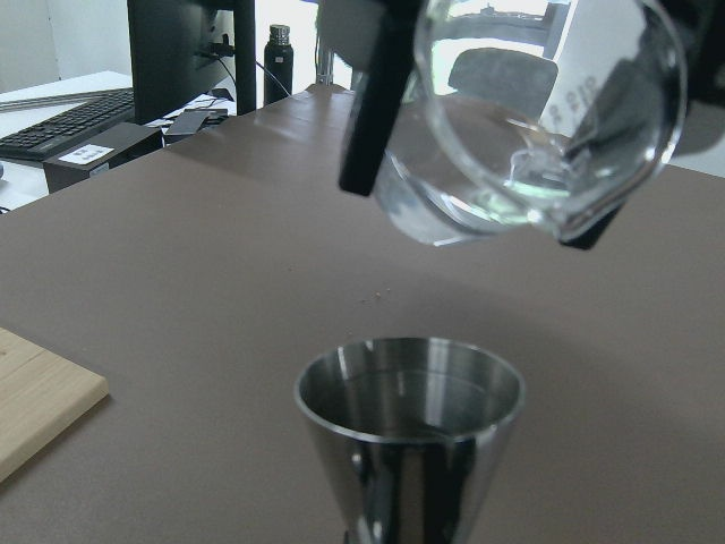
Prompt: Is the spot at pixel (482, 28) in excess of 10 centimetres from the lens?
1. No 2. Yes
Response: 1.

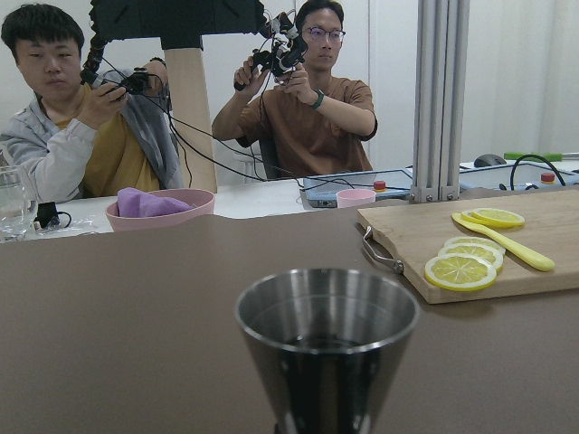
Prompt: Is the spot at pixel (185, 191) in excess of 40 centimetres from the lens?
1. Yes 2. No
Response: 1.

